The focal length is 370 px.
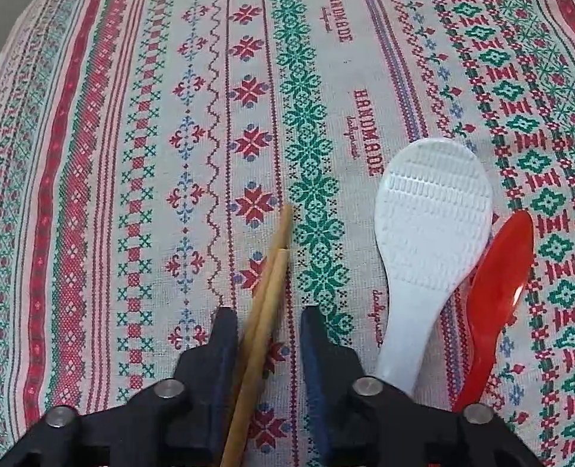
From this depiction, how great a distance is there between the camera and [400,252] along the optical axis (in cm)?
12.4

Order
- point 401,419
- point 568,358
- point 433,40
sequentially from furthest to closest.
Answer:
1. point 433,40
2. point 568,358
3. point 401,419

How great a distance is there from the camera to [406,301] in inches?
4.61

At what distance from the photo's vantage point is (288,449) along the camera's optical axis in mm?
114

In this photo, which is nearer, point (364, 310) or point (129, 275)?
point (364, 310)

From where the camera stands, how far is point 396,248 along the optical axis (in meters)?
0.125

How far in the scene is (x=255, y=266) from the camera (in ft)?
0.455

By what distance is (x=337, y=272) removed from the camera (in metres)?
0.130

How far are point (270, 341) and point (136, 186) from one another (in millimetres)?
94

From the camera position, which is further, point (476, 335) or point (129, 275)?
point (129, 275)

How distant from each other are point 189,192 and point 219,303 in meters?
0.051

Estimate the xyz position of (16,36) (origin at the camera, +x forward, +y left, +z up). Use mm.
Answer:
(253, 273, 201)

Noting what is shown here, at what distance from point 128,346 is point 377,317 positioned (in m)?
0.103

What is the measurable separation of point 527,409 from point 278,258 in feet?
0.359

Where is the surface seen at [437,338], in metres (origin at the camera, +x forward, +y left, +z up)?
(0.115, -0.052, -0.036)

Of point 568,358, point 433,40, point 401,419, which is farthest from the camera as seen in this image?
point 433,40

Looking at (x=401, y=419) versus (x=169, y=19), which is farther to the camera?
(x=169, y=19)

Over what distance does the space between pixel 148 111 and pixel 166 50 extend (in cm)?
4.3

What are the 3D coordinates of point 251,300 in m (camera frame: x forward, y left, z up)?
(0.135, 0.013, -0.025)

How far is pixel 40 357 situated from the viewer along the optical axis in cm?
15.3

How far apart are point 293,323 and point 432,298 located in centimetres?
5.0

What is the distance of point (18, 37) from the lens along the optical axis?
0.251 metres

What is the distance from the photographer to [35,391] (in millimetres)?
143
